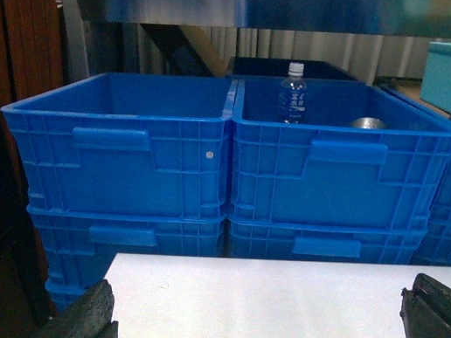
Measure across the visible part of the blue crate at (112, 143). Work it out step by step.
True size ≈ 29.5 cm
Edges: (16, 138), (228, 149)
Apparent size = sqrt((228 - 16)^2 + (149 - 138)^2) = 212 px
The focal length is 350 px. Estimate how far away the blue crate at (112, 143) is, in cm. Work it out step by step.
Distance from the camera = focal length * true size / apparent size = 350 * 29.5 / 212 = 48.7 cm
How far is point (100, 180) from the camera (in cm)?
51.3
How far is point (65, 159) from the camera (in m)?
0.50
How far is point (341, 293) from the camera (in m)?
0.49
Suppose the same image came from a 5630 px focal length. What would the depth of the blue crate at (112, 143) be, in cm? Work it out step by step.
Distance from the camera = focal length * true size / apparent size = 5630 * 29.5 / 212 = 783.4 cm
